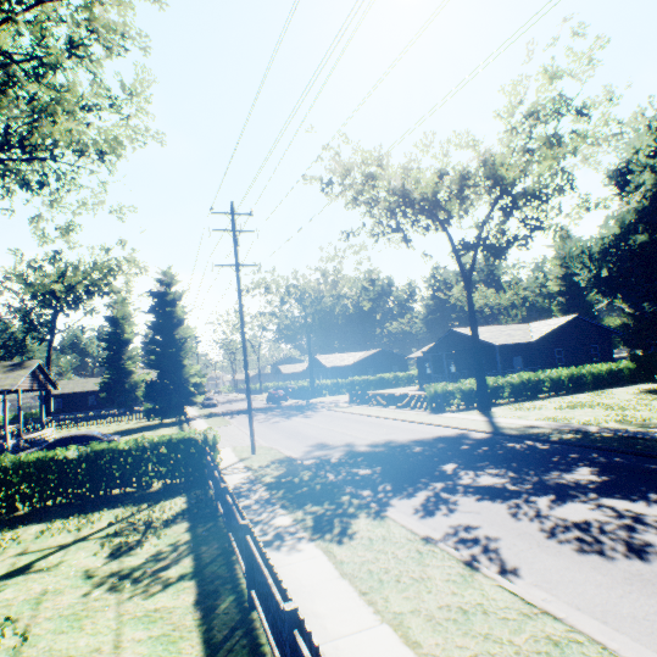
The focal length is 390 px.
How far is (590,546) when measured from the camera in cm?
697

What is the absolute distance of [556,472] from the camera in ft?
37.4

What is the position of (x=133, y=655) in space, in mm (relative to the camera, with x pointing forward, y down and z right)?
(4901, 4357, -2613)

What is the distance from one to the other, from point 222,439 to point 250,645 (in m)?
19.3

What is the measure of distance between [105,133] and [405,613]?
16.1 m

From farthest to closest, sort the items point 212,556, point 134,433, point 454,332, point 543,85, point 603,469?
1. point 454,332
2. point 134,433
3. point 543,85
4. point 603,469
5. point 212,556

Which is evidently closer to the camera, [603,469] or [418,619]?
[418,619]

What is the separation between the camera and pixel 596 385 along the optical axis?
32.8 meters

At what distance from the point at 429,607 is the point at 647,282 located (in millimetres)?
42700

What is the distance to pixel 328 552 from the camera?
23.7ft

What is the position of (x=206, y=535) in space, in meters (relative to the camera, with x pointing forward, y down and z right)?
(8.75, 4.82, -2.86)

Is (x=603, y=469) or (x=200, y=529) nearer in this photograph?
(x=200, y=529)

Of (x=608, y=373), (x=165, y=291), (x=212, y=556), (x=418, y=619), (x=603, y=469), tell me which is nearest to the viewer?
(x=418, y=619)

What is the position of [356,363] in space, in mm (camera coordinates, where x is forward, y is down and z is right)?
(67138, 6139, 4543)

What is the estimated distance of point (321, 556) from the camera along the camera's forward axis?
7.11 m

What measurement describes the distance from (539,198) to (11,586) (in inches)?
1020

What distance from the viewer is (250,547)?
558cm

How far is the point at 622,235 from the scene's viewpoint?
3808 cm

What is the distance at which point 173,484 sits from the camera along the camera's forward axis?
13686 millimetres

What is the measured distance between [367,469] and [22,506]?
11.8 meters

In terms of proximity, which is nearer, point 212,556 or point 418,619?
point 418,619

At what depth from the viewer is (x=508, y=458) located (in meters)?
13.3

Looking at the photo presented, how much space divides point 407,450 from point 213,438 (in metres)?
7.75
